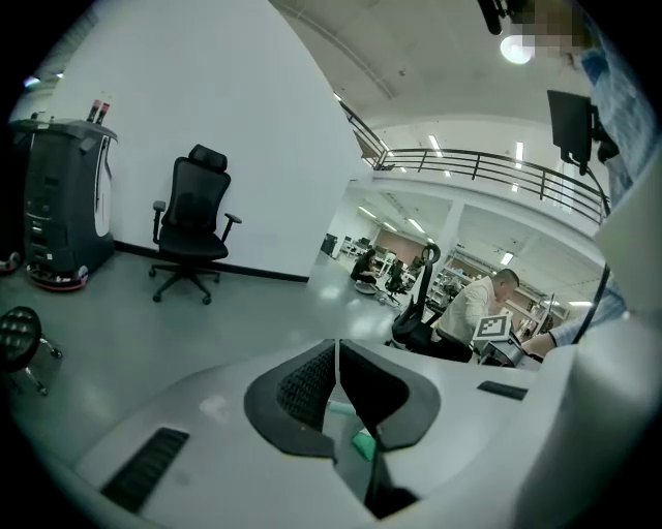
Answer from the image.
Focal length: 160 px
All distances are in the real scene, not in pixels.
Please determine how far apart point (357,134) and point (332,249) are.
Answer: around 3.45 m
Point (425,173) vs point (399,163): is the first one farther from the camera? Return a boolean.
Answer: false
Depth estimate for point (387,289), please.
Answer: around 3.80 m
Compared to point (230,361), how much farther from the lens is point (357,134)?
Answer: around 2.46 m
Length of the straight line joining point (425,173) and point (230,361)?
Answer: around 3.96 m
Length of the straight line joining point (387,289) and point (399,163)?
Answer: around 3.39 m
